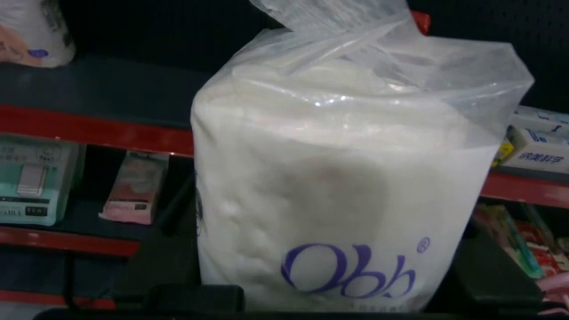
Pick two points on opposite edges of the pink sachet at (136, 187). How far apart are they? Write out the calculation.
Real size ≈ 11.9 cm
Edges: (115, 181), (158, 193)
Apparent size = √((158 − 115)² + (193 − 181)²) = 45 px
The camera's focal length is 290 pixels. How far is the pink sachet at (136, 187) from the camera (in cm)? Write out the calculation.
Depth = focal length × real size / apparent size = 290 × 11.9 / 45 = 76.7 cm
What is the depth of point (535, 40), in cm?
57.0
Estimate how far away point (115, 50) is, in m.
0.485
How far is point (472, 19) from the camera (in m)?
0.552
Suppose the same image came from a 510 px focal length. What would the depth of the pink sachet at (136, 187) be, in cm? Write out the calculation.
Depth = focal length × real size / apparent size = 510 × 11.9 / 45 = 134.9 cm
